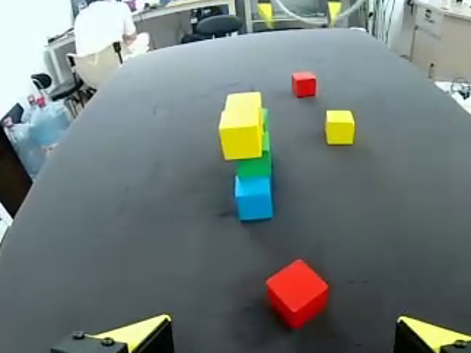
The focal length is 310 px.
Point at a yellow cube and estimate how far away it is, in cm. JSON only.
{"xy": [241, 126], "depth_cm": 22.4}
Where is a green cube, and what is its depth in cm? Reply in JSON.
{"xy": [247, 167], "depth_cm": 26.3}
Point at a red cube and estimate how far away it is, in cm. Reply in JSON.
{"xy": [299, 293], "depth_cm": 19.2}
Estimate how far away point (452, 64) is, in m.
1.703
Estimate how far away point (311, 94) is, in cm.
44.5
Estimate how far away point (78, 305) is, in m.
0.213
